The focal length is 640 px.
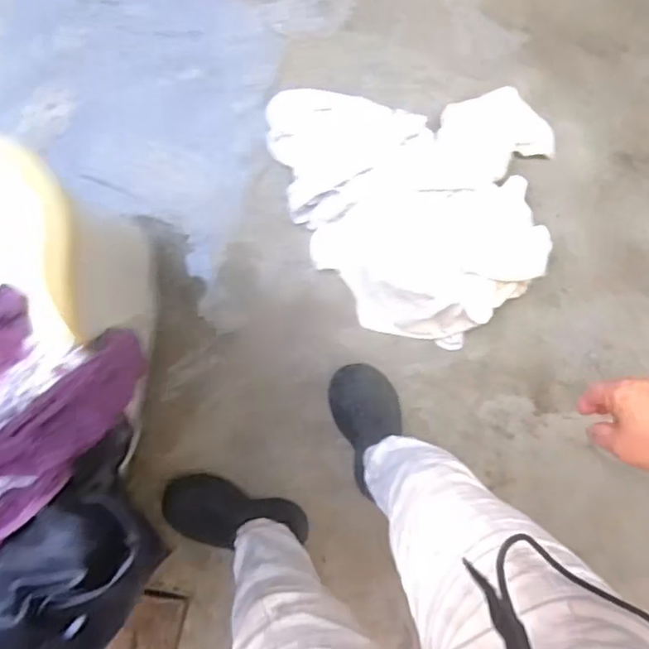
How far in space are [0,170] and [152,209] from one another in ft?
2.166

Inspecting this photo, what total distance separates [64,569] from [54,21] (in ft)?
3.017

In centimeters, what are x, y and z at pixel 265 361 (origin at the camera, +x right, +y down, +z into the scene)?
(-10.2, 6.3, 110.8)

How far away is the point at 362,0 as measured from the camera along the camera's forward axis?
108.0 cm

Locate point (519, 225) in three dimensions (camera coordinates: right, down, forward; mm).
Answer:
(319, -162, 1056)

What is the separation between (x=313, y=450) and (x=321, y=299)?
0.262 m

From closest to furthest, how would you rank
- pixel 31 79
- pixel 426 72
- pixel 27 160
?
pixel 27 160 < pixel 31 79 < pixel 426 72

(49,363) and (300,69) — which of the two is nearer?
(49,363)

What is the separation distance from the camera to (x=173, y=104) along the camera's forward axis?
1.054m

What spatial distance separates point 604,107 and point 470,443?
0.630m

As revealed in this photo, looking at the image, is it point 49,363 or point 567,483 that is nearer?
point 49,363

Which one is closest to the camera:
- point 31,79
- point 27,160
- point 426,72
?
point 27,160

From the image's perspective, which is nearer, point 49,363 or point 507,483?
point 49,363

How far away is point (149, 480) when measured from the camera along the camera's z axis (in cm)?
107.0

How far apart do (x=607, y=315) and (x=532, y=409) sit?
0.216m

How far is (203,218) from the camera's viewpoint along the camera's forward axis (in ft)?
3.499

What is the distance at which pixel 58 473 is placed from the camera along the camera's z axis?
407 mm

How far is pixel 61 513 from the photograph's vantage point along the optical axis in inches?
15.62

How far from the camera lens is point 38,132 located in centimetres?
100.5

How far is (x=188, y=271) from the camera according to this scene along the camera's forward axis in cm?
107.5

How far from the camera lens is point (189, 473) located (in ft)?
3.575

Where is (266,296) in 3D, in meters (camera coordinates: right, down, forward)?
(-0.099, -0.047, 1.097)

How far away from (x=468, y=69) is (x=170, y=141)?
52.3cm
